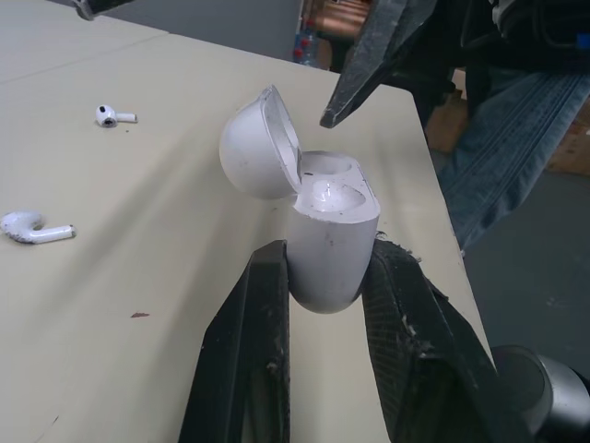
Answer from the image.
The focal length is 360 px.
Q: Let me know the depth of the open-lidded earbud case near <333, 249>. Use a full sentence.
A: The camera is separated from the open-lidded earbud case near <333, 249> by 3.0 inches.
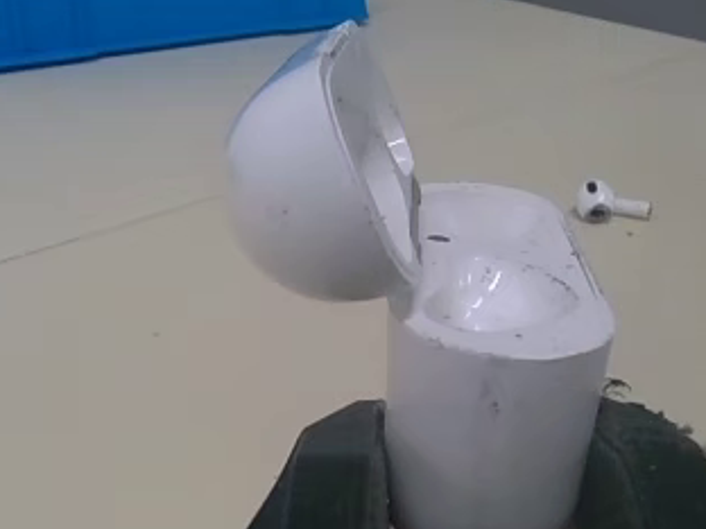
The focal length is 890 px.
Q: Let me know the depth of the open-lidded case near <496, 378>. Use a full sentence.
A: The camera is separated from the open-lidded case near <496, 378> by 2.9 inches.
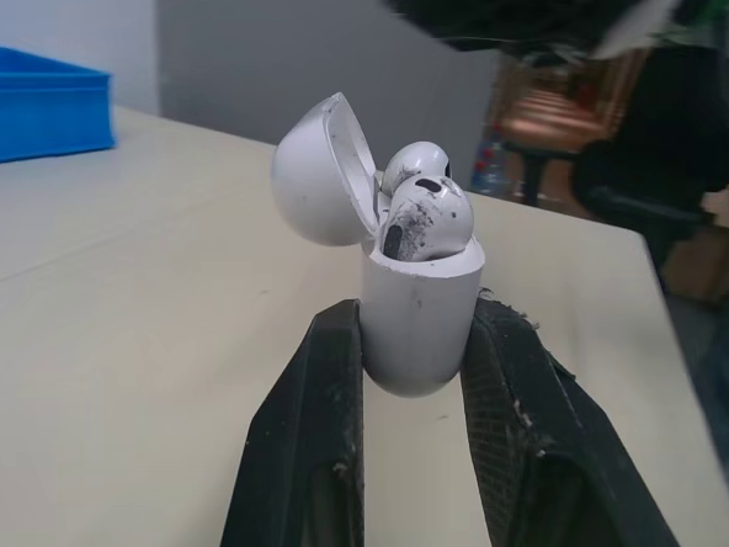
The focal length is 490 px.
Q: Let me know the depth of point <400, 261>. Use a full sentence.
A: The camera is separated from point <400, 261> by 2.9 inches.
